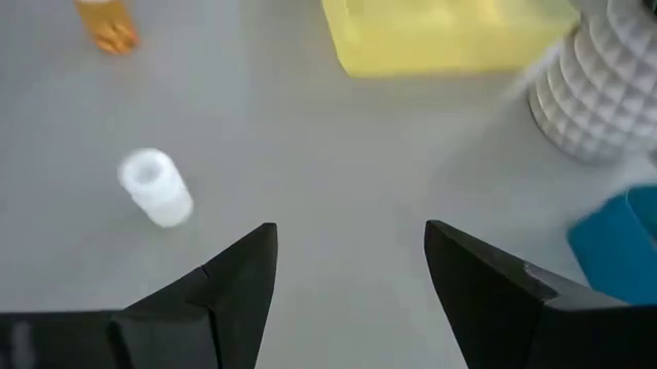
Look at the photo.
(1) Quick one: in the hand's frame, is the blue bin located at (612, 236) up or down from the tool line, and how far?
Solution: 69 mm down.
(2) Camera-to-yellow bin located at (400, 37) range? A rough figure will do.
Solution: 308 mm.
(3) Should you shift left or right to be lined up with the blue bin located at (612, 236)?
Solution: Right.
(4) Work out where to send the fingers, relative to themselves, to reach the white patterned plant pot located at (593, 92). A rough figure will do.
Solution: 223 mm to the right, then 27 mm up, then 204 mm forward.
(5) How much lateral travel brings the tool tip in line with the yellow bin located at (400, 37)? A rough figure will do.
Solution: 57 mm to the right.
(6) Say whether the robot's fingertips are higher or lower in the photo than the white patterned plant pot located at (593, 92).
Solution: Lower.
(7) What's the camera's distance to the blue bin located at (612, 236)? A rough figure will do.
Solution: 246 mm.
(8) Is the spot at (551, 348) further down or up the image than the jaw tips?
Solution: Down.
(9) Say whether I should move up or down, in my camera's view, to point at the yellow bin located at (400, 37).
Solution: Up.
